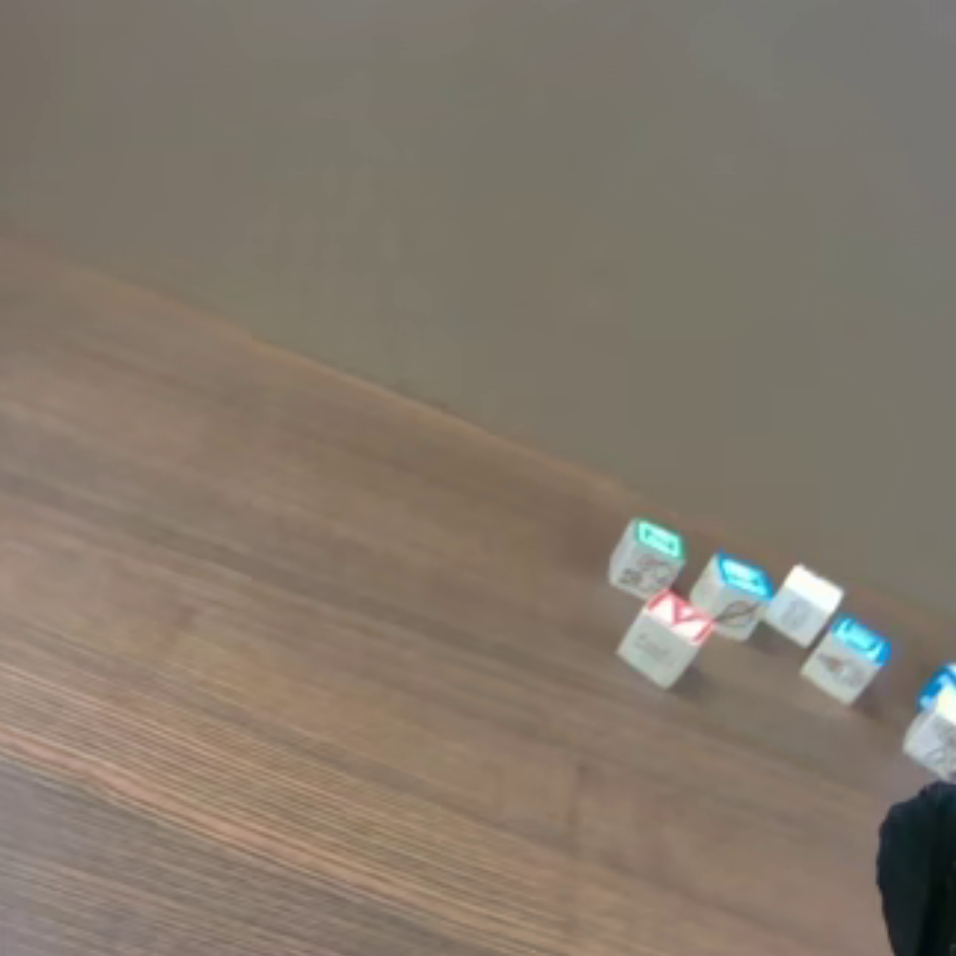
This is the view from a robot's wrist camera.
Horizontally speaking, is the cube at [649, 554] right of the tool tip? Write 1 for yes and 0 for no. 1
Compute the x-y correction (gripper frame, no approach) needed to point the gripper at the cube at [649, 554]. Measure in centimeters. right: 10.7 cm / down: 18.0 cm
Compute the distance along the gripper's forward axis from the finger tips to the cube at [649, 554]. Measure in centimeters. roughly 37.3 cm
